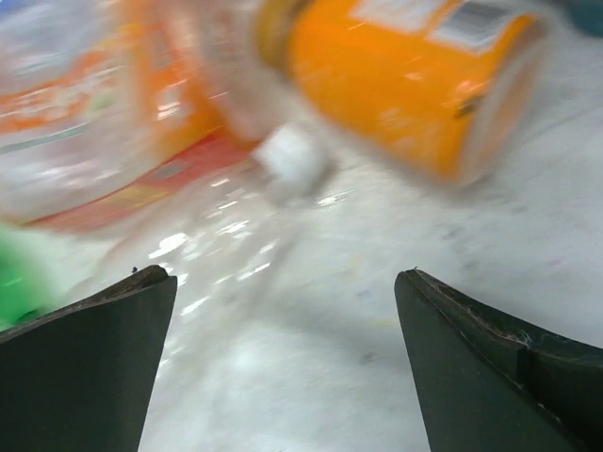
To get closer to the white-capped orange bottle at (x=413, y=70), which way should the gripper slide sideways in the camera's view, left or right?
Right
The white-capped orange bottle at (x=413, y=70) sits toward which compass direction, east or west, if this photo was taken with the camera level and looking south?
West
